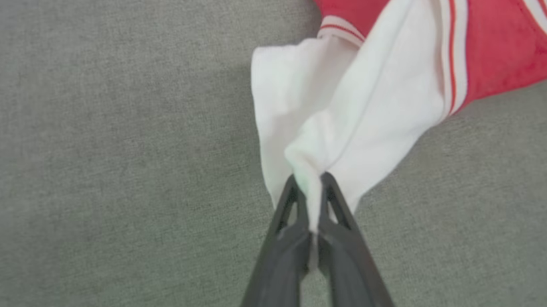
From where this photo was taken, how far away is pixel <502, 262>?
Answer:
176 millimeters.
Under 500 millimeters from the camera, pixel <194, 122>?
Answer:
Yes.
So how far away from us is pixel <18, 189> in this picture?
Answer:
185 millimeters.
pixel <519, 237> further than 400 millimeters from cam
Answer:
No.
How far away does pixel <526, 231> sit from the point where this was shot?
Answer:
178 millimeters.
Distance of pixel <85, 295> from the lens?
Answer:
172 millimeters.
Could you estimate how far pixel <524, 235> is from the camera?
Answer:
178 millimeters.
